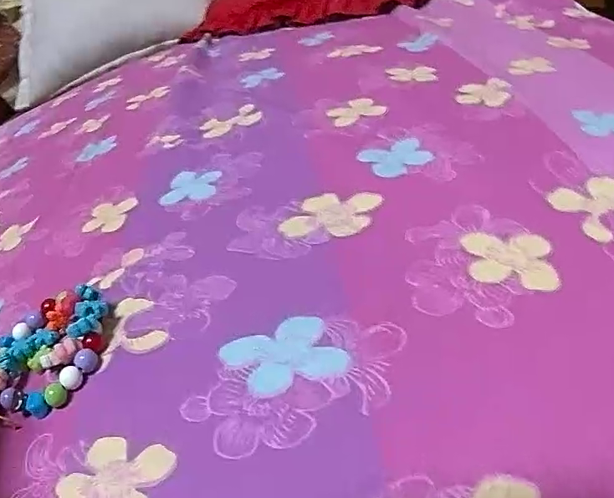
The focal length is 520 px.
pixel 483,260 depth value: 19 centimeters
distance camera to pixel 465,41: 41 centimeters
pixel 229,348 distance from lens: 18 centimeters
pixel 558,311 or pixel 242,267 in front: Pixel 558,311
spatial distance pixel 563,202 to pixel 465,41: 26 centimeters
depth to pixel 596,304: 16 centimeters
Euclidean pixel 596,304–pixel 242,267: 14 centimeters
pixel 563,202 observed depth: 21 centimeters
